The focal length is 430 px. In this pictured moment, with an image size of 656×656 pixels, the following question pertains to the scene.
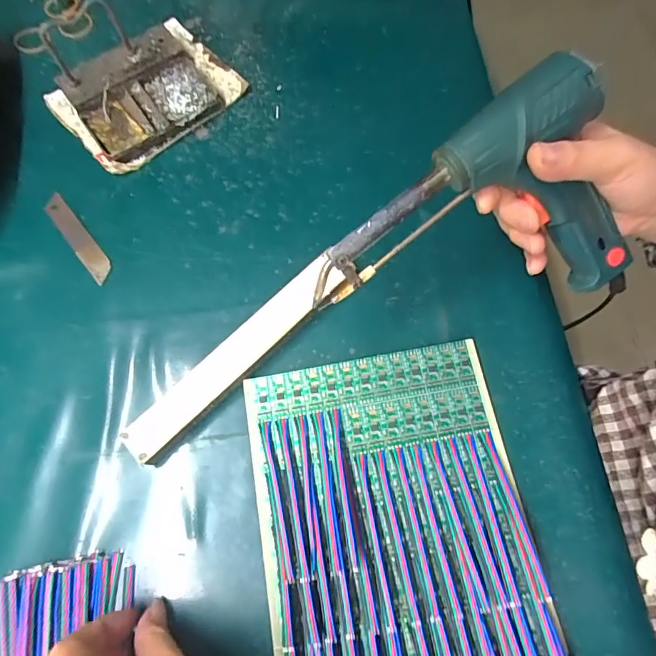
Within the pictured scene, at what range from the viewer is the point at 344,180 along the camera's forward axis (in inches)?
14.66

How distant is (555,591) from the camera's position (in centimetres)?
26.6

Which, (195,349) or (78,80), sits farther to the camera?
(78,80)

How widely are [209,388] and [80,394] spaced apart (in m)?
0.10

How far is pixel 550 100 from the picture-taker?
0.754 feet

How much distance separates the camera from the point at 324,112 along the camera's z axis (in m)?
0.39

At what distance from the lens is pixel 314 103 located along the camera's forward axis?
1.302 feet

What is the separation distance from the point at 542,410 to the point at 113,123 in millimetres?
421

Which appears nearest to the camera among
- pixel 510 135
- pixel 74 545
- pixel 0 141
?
pixel 510 135

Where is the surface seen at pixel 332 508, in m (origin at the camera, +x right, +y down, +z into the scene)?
(0.003, 0.116, 0.281)

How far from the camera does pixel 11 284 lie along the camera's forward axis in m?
0.34

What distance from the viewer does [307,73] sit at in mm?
412

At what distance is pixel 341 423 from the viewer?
0.30m

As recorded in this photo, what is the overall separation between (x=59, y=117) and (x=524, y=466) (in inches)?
18.90

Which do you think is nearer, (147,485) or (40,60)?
(147,485)

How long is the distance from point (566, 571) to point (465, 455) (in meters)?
0.09

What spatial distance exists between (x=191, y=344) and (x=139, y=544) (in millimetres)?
138

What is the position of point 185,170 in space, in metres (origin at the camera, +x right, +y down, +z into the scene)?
(-0.125, -0.138, 0.381)

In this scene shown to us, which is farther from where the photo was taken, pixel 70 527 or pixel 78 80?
pixel 78 80

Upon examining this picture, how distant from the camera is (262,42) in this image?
0.42m

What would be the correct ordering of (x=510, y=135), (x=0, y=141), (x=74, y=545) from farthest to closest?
(x=0, y=141) > (x=74, y=545) > (x=510, y=135)

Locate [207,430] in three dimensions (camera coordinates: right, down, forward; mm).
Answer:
(-85, 72, 305)

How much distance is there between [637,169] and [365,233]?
0.16 m
